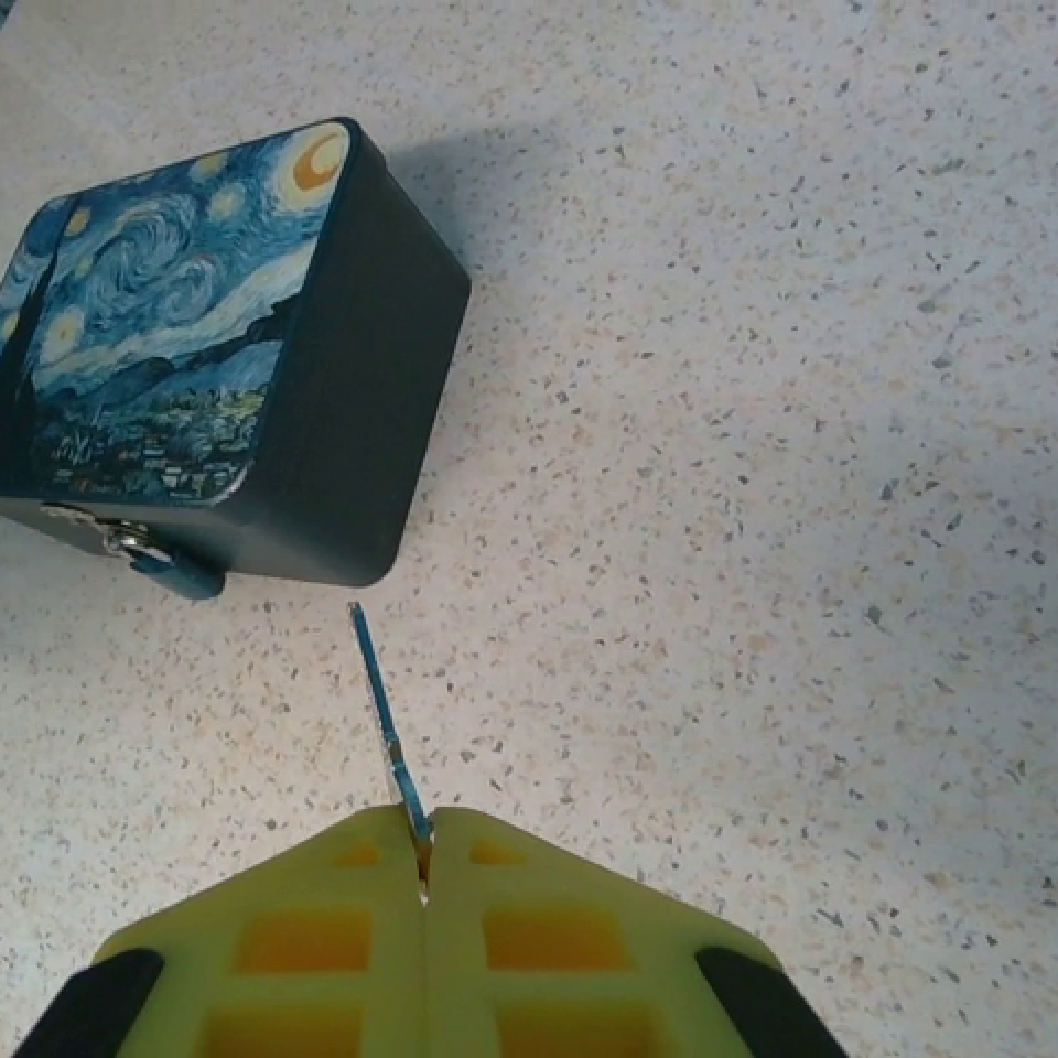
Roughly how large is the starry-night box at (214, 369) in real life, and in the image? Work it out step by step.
Real span ≈ 15.2 cm
Endpoints: (136, 566), (314, 124)
Apparent span = √((314 − 136)² + (566 − 124)²) = 476 px
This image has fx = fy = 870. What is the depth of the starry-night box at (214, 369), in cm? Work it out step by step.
Distance = focal length × real span / apparent span = 870 × 15.2 / 476 = 27.8 cm
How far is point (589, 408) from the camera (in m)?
0.265
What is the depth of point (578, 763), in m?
0.226
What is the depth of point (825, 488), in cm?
21.8
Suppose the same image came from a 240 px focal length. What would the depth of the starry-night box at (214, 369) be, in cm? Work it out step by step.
Distance = focal length × real span / apparent span = 240 × 15.2 / 476 = 7.7 cm
